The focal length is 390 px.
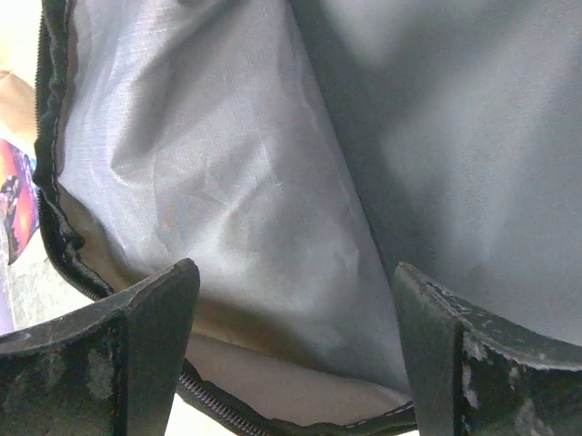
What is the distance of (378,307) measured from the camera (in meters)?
0.166

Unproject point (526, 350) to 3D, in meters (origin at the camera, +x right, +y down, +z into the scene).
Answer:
(0.040, 0.023, 0.065)

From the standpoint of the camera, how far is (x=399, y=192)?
179mm

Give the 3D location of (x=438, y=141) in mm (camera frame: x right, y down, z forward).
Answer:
(64, -33, 168)

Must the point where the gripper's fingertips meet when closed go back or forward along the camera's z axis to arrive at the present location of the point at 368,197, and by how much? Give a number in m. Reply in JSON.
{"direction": "forward", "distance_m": 0.036}

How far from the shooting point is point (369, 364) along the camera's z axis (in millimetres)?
167

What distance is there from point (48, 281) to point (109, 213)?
17.06 inches

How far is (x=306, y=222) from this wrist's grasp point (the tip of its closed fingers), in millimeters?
20

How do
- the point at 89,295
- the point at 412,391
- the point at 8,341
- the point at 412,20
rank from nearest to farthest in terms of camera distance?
1. the point at 8,341
2. the point at 412,391
3. the point at 412,20
4. the point at 89,295

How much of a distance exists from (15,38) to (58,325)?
0.209m

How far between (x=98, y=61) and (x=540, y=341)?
0.179m

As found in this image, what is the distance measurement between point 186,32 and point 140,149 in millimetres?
49

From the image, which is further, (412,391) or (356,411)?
(356,411)

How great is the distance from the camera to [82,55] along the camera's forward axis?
17.1 centimetres

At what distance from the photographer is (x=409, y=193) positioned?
17.8 cm

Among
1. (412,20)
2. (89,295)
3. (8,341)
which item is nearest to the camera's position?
(8,341)

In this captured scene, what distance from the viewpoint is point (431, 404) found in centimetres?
9.9

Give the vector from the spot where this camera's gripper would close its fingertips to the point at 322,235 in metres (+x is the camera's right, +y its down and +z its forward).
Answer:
(0.011, -0.011, 0.013)

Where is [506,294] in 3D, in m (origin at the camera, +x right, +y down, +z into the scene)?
(0.096, 0.034, 0.170)

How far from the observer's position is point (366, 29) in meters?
0.162

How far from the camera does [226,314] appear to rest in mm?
169

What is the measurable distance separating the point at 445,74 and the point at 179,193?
0.390 feet

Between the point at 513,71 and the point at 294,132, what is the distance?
88 mm

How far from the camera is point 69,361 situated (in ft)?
0.232

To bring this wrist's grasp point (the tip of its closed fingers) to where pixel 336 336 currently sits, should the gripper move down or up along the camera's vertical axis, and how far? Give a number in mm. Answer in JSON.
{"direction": "down", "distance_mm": 32}

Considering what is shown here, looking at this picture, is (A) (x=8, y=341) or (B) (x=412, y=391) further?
(B) (x=412, y=391)

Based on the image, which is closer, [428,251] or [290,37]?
[290,37]
